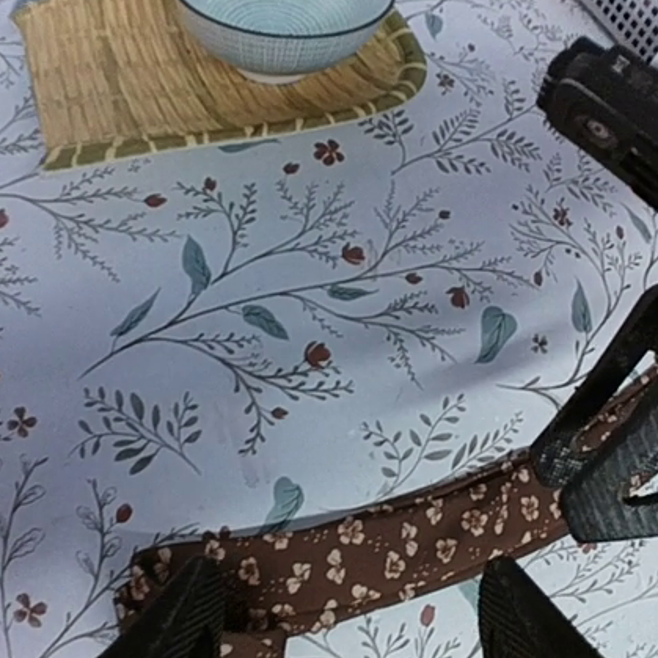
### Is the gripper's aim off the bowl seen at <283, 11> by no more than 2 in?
No

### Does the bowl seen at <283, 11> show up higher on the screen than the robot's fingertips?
Yes

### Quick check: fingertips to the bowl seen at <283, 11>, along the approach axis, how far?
9.7 in

